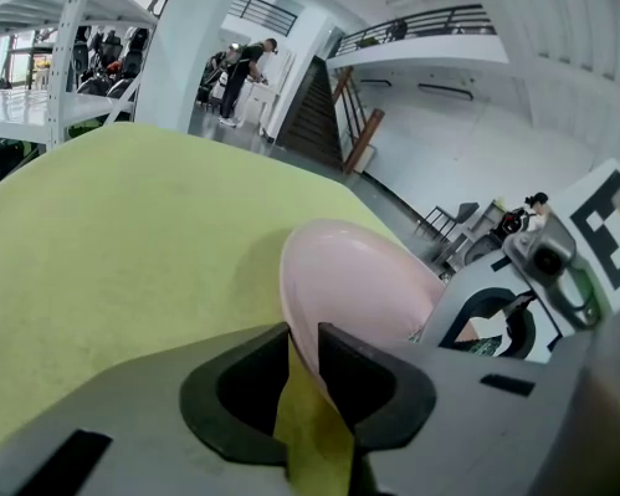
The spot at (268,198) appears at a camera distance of 0.28 m.
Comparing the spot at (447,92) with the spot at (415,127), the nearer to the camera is the spot at (447,92).
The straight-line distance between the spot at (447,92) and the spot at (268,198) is 4.00 m.
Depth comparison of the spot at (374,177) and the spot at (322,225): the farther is the spot at (374,177).
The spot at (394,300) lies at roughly 0.19 m from the camera.
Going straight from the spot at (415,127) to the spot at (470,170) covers 1.40 m.
